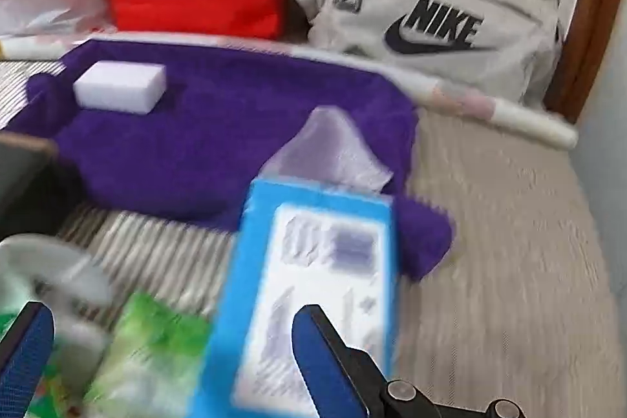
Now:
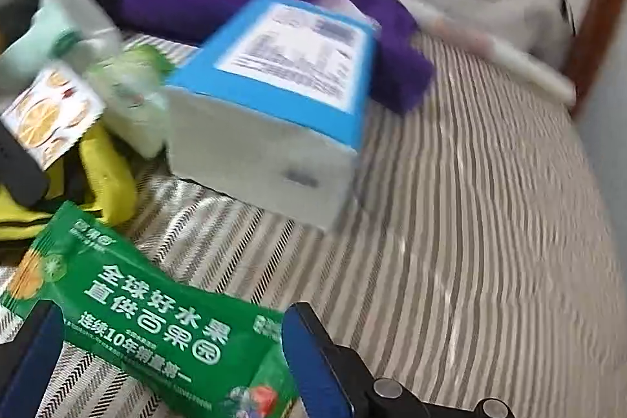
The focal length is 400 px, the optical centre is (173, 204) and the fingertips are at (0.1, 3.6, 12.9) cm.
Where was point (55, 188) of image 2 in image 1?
out of view
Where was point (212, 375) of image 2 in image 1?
out of view
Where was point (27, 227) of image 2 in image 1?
out of view
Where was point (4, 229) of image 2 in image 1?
out of view
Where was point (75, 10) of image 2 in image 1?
[43, 264]
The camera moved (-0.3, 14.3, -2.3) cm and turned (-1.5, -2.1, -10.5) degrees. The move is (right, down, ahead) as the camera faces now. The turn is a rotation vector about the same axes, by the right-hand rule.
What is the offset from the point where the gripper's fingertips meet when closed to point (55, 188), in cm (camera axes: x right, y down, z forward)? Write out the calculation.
Same point in image 1: out of view, so can't triangulate
Estimated depth ≈ 18.2 cm
Right of the camera = (x - centre x) * depth / focal length = (55 - 173) * 18.2 / 400 = -5.4 cm
Down from the camera = (y - centre y) * depth / focal length = (188 - 204) * 18.2 / 400 = -0.7 cm
From the fingertips = (right, down, depth) - fingertips = (-5.4, -0.7, 18.2) - (0.1, 3.6, 12.9) = (-5.5, -4.3, 5.3) cm
Between the fingers? no
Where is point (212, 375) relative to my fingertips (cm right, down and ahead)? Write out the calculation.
Same point in image 1: out of view, so can't triangulate
Estimated depth ≈ 13.8 cm
Right of the camera ≈ 1.5 cm
Down from the camera ≈ 6.3 cm
From the fingertips = (right, down, depth) - fingertips = (1.5, 6.3, 13.8) - (0.1, 3.6, 12.9) = (1.4, 2.7, 0.9) cm
Between the fingers? no
